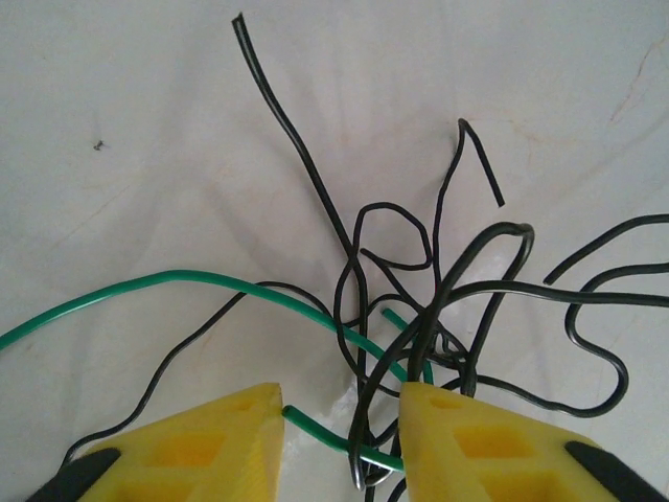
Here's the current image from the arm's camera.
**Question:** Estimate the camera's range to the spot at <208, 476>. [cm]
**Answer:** 5.8 centimeters.

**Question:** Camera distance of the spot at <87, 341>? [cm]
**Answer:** About 11.4 centimeters.

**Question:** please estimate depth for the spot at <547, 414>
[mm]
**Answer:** The camera is 156 millimeters from the spot at <547, 414>.

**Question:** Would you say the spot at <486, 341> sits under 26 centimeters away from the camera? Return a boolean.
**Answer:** True

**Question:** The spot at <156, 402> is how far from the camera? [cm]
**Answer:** Approximately 11.9 centimeters.

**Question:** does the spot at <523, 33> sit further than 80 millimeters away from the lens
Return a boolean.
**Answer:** True

